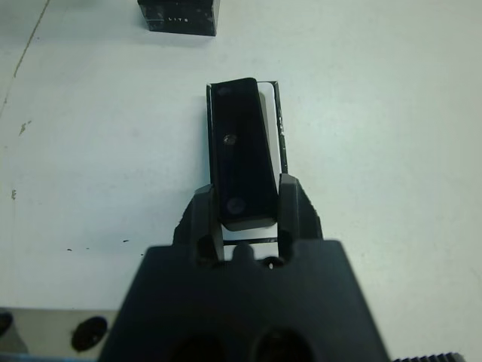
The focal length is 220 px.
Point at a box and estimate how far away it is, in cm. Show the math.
Position in the image: (181, 16)
Endpoints: (144, 18), (217, 18)
Size in the image = 217 − 144 = 73 px
True size ≈ 5.5 cm
Distance = focal length × true size ÷ size in the image = 220 × 5.5 ÷ 73 = 16.6 cm
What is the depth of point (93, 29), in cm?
17.8
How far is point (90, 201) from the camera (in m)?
0.15
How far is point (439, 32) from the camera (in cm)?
19.8
